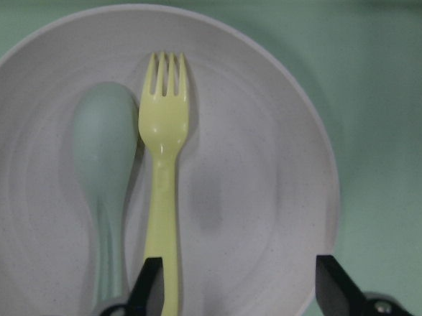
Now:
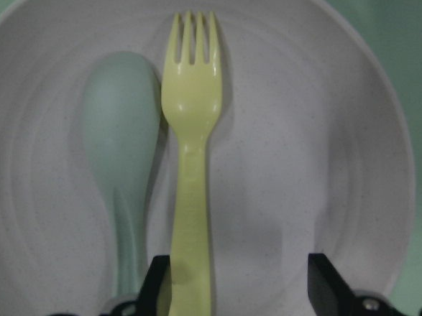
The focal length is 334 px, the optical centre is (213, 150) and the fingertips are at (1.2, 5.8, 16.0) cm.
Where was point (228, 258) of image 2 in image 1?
[193, 255]
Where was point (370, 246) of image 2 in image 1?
[308, 247]
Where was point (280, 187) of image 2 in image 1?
[237, 196]
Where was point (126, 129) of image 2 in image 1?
[109, 147]
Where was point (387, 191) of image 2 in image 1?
[320, 202]
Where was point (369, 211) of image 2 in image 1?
[307, 218]
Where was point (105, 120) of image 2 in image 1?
[91, 139]
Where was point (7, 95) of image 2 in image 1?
[8, 116]
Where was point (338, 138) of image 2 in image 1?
[284, 157]
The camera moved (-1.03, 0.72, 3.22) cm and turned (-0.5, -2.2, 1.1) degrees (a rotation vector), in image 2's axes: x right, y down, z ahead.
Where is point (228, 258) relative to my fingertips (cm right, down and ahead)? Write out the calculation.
In image 1: (193, 255)
Lens distortion: small
Without the rotation = (193, 255) rotated by (0.5, 2.2, -1.1) degrees = (208, 252)
Parallax in x = 208 − 228 = -20 px
Pixels from centre = 208 − 213 = -5 px
Depth = (focal length × move right − pixels from centre × move ahead) ÷ parallax = (334 × (-1.03) − (-5) × 3.22) ÷ (-20) = (-344.02 − (-16.1)) ÷ (-20) = -327.92 ÷ (-20) = 16.4 cm
Right of the camera = (x − centre x) × depth ÷ focal length = (228 − 213) × 16.4 ÷ 334 = 0.7 cm
Down from the camera = (y − centre y) × depth ÷ focal length = (258 − 150) × 16.4 ÷ 334 = 5.3 cm
From the fingertips = (right, down, depth) − fingertips = (0.7, 5.3, 16.4) − (1.2, 5.8, 16.0) = (-0.5, -0.5, 0.4) cm
Between the fingers? yes
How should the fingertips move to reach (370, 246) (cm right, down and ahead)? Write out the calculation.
In image 1: (308, 247)
Lens distortion: small
Without the rotation = (308, 247) rotated by (0.5, 2.2, -1.1) degrees = (324, 243)
Parallax in x = 324 − 370 = -46 px
Pixels from centre = 324 − 213 = 111 px
Depth = (focal length × move right − pixels from centre × move ahead) ÷ parallax = (334 × (-1.03) − 111 × 3.22) ÷ (-46) = (-344.02 − 357.42) ÷ (-46) = -701.44 ÷ (-46) = 15.2 cm
Right of the camera = (x − centre x) × depth ÷ focal length = (370 − 213) × 15.2 ÷ 334 = 7.1 cm
Down from the camera = (y − centre y) × depth ÷ focal length = (246 − 150) × 15.2 ÷ 334 = 4.4 cm
From the fingertips = (right, down, depth) − fingertips = (7.1, 4.4, 15.2) − (1.2, 5.8, 16.0) = (5.9, -1.4, -0.8) cm
Between the fingers? no
